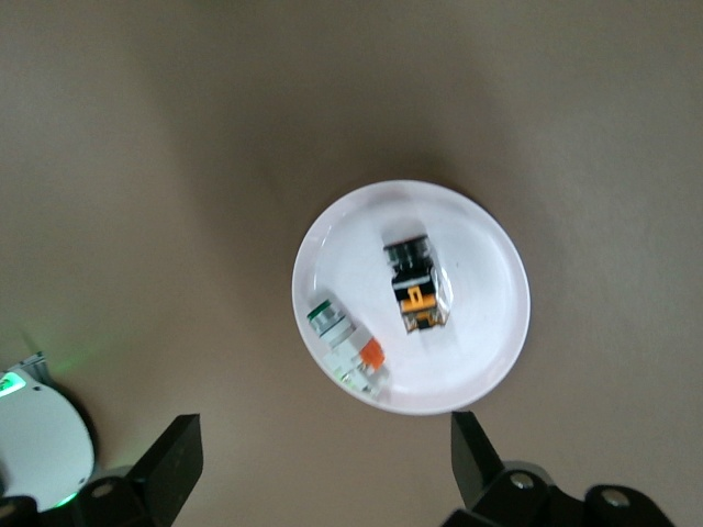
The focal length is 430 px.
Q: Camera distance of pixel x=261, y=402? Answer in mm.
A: 412 mm.
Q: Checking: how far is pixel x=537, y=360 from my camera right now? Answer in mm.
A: 319 mm.
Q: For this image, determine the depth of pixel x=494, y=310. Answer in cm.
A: 31.7 cm.
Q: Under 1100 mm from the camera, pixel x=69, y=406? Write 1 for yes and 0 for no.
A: 1
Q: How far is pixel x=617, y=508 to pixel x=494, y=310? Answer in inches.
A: 9.1 in.
